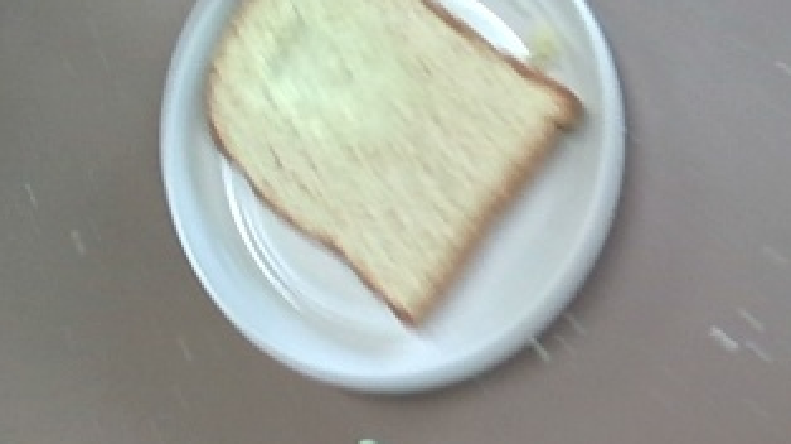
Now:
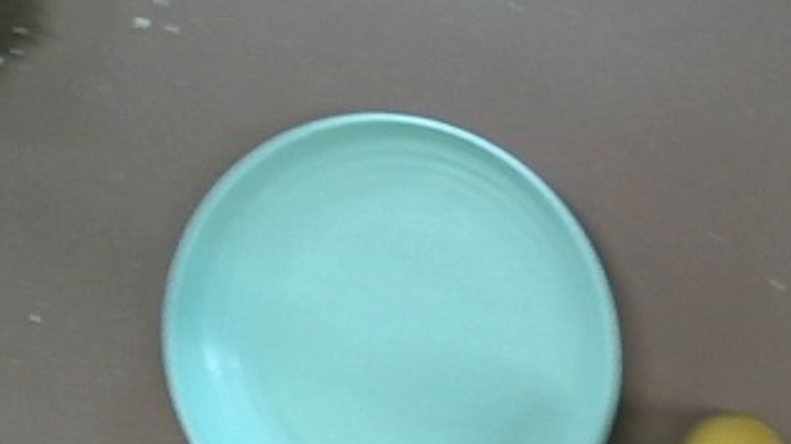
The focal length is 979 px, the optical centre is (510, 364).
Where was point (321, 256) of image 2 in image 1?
out of view
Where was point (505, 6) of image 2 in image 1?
out of view
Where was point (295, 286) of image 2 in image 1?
out of view
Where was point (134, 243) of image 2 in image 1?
out of view
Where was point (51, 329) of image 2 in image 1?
out of view
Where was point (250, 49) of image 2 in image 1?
out of view
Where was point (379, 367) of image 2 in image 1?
out of view
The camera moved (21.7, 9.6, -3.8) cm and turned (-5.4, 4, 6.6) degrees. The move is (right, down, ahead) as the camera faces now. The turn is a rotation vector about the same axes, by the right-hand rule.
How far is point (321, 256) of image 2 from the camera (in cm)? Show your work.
In image 1: out of view, so can't triangulate
Depth by eye ≈ 42.9 cm
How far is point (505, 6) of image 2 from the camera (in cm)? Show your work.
In image 1: out of view, so can't triangulate
Depth by eye ≈ 40.1 cm
